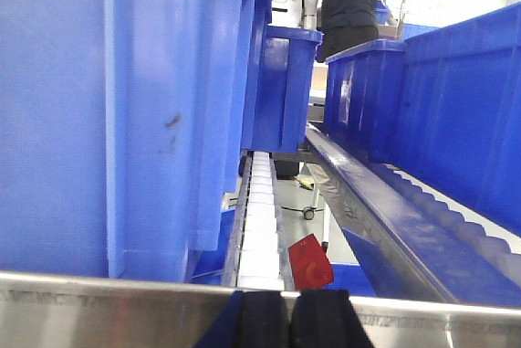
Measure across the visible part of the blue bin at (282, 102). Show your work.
Real size: about 18.6 cm
Edge pixels: (275, 151), (294, 28)
Apparent size = sqrt((294 - 275)^2 + (151 - 28)^2) = 124 px
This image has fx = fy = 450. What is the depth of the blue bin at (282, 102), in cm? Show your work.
Depth = focal length * real size / apparent size = 450 * 18.6 / 124 = 67.5 cm
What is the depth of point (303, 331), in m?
0.090
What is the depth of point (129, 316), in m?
0.134
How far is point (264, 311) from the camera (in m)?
0.098
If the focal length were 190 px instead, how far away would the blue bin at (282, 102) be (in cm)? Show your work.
Depth = focal length * real size / apparent size = 190 * 18.6 / 124 = 28.5 cm
